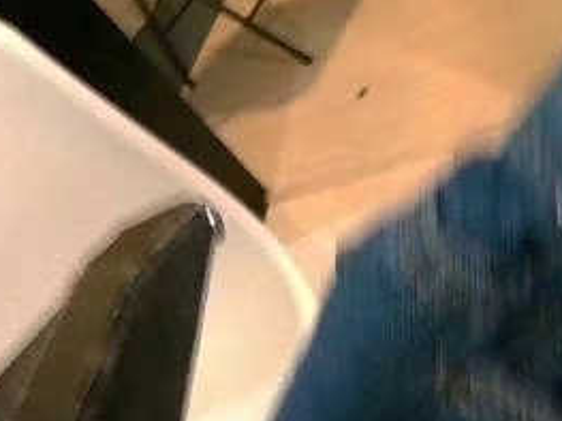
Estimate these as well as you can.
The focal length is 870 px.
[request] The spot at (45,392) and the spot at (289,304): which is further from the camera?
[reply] the spot at (289,304)
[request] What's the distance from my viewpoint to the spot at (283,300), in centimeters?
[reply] about 85.4 cm
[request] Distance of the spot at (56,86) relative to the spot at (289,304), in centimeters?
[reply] about 29.8 cm
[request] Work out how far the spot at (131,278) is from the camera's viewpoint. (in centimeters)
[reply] about 9.1 cm
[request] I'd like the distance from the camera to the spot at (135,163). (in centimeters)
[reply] about 86.0 cm
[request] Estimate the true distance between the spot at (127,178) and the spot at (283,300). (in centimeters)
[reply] about 18.9 cm
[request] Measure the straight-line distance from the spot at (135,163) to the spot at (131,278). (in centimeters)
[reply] about 78.0 cm
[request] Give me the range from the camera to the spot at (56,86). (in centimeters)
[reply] about 84.6 cm
